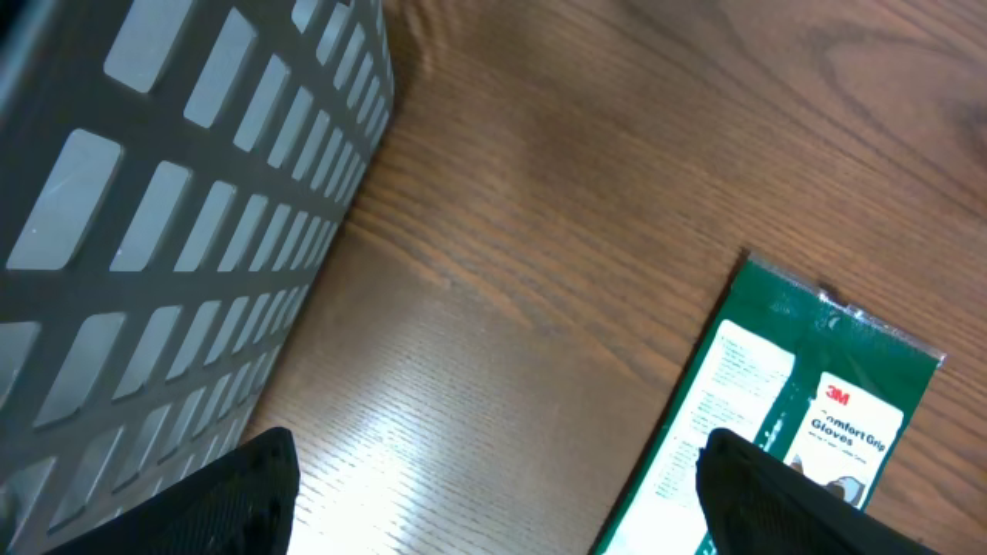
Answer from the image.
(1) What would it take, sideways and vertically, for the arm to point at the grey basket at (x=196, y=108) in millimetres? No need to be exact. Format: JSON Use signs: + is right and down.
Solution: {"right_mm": -66, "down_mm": -58}
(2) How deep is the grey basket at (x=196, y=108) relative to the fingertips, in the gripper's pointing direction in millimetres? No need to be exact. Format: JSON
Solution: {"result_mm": 44}
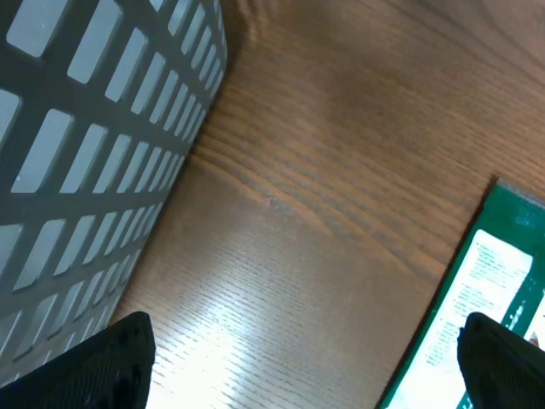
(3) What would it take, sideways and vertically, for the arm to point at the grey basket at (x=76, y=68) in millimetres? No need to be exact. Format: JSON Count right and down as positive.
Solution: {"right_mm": -66, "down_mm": -58}
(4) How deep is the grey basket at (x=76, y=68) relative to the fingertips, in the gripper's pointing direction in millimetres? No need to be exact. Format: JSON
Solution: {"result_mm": 43}
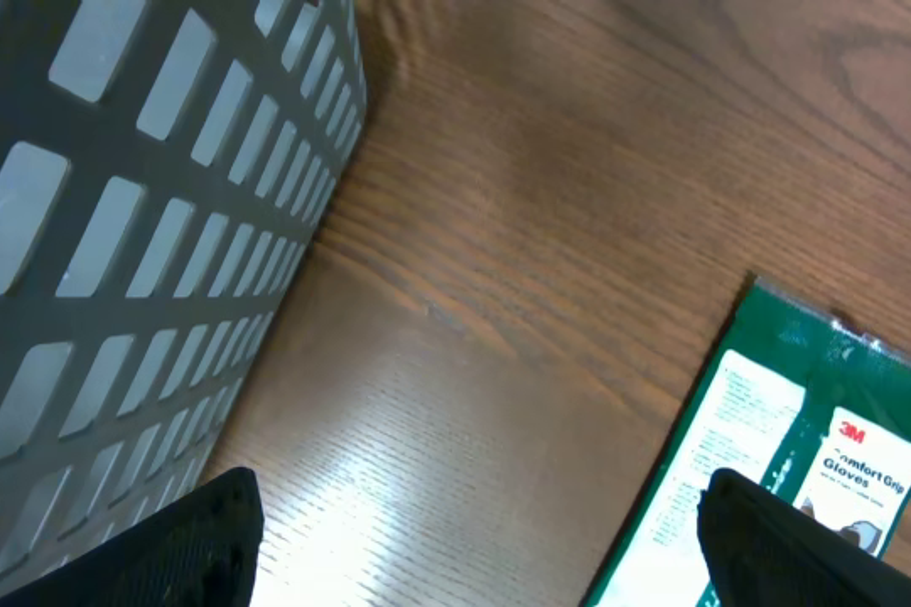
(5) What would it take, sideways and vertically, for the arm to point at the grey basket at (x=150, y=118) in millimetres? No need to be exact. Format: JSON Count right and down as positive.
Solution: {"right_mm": -66, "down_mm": -58}
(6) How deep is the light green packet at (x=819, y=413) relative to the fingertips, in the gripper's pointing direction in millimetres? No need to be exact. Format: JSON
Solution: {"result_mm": 183}
